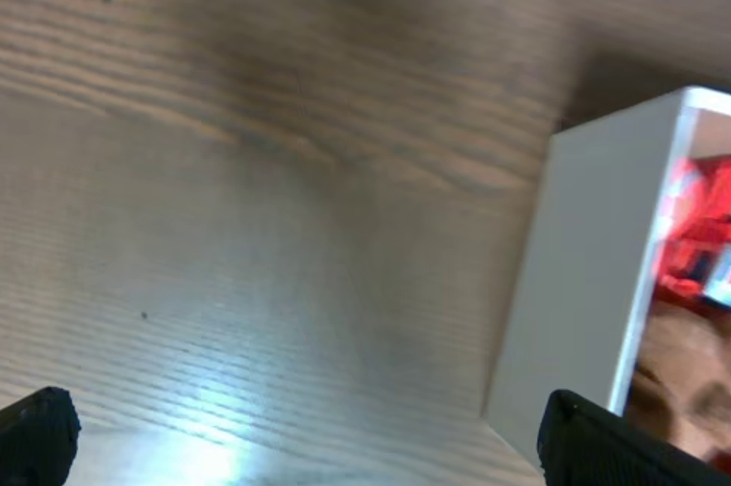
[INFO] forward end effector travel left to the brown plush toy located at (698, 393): 101 mm
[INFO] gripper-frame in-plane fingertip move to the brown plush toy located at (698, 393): 187 mm right / 90 mm down
